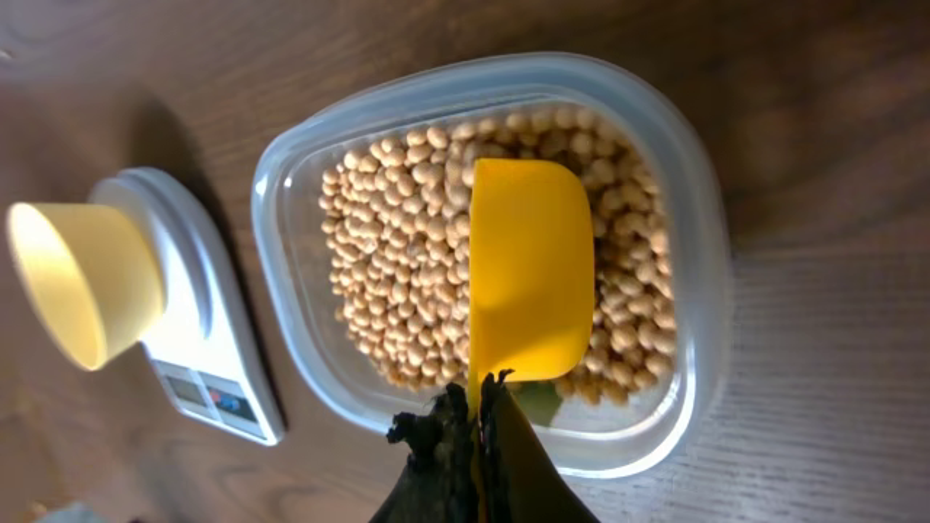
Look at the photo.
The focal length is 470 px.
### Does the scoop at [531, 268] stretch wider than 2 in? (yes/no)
no

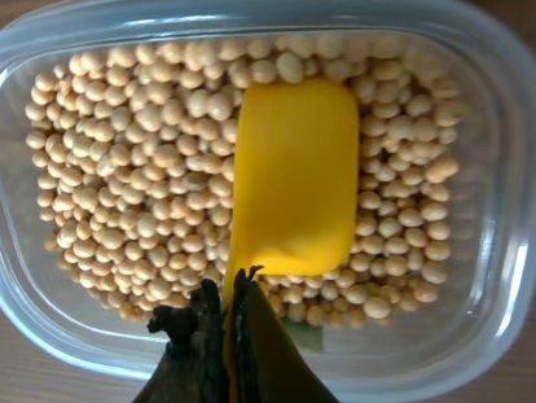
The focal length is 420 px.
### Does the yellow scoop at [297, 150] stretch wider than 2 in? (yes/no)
no

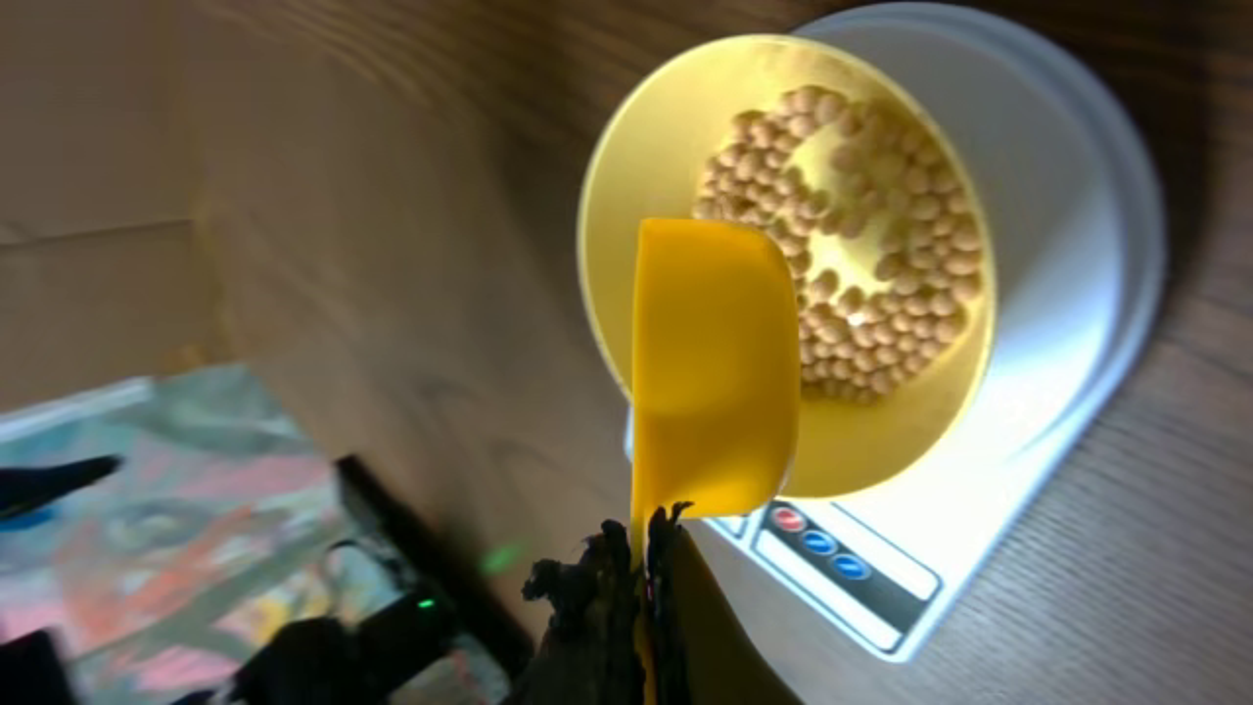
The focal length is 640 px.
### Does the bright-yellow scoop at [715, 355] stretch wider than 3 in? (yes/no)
no

